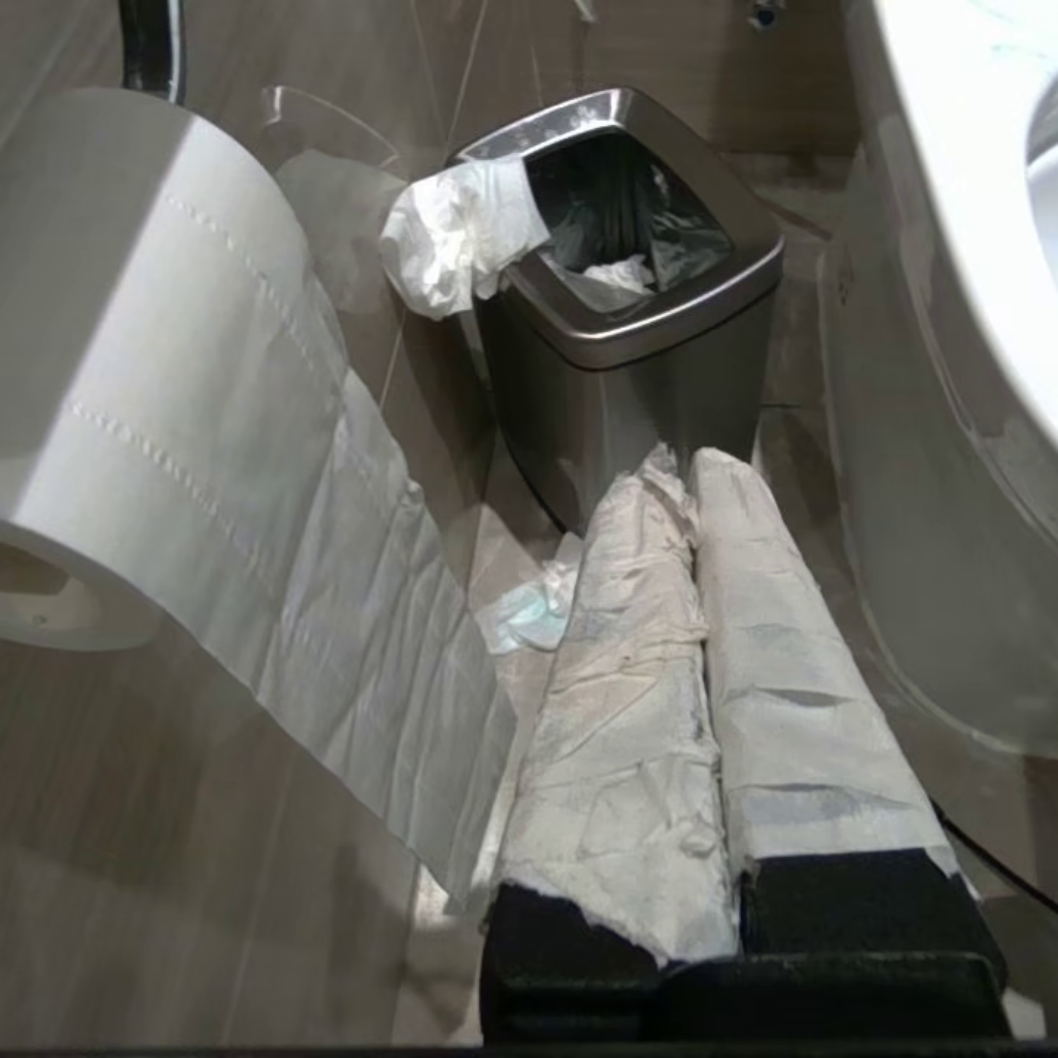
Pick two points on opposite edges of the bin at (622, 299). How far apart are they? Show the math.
Physical size: about 23.1 cm
Endpoints: (482, 347), (783, 246)
Size in pixels = sqrt((783 - 482)^2 + (347 - 246)^2) = 317 px
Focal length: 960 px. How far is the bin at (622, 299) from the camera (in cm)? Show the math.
Depth = focal length * physical size / size in pixels = 960 * 23.1 / 317 = 70.0 cm
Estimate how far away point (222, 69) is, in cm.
38.6
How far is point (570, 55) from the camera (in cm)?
103.2
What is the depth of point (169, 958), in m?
0.389
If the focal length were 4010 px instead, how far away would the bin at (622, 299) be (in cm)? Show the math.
Depth = focal length * physical size / size in pixels = 4010 * 23.1 / 317 = 292.2 cm
